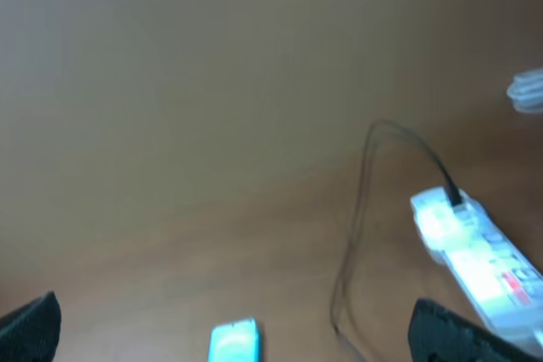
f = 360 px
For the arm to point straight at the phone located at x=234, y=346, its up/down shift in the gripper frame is 31 cm down.
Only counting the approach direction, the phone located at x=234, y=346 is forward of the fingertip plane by 26 cm.
